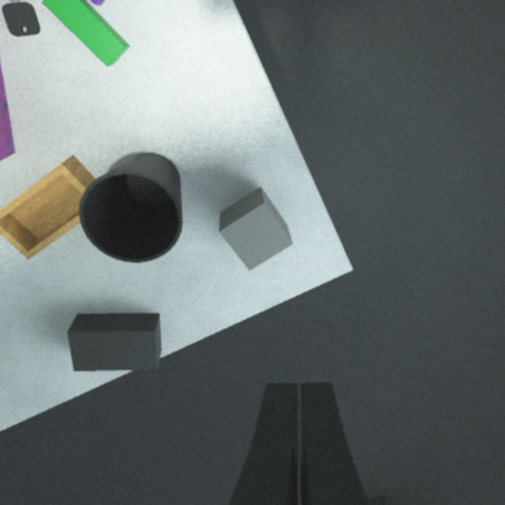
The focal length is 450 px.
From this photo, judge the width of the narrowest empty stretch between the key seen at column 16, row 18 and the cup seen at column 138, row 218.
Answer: 116 mm
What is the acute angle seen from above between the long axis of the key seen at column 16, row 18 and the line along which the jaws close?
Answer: 85°
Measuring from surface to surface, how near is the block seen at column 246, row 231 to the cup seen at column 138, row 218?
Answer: 39 mm
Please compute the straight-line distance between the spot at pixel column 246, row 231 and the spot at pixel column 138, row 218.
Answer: 97 mm
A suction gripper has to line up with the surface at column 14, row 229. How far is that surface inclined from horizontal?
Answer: 89°
